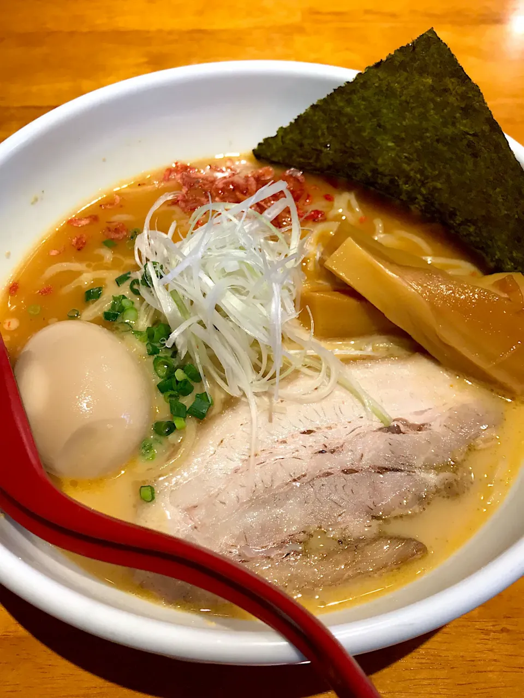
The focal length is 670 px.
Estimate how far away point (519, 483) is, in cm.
21.7
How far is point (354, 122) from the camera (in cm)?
25.8
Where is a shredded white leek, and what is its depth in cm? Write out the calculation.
Pixel: (237, 299)
Edges: (168, 194), (386, 420)
Apparent span = √((386 − 168)² + (420 − 194)²) = 314 px
Physical span ≈ 10.7 cm
Distance from the camera = focal length × physical span ÷ apparent span = 670 × 10.7 ÷ 314 = 22.8 cm
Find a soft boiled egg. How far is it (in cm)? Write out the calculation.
Pixel: (83, 398)
Edges: (61, 323), (104, 475)
Apparent span = √((104 − 61)² + (475 − 323)²) = 158 px
Physical span ≈ 5.0 cm
Distance from the camera = focal length × physical span ÷ apparent span = 670 × 5.0 ÷ 158 = 21.2 cm
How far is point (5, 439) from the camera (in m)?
0.192
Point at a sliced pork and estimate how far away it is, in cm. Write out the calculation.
Pixel: (324, 467)
Edges: (142, 523), (498, 405)
Apparent span = √((498 − 142)² + (523 − 405)²) = 375 px
Physical span ≈ 12.0 cm
Distance from the camera = focal length × physical span ÷ apparent span = 670 × 12.0 ÷ 375 = 21.4 cm
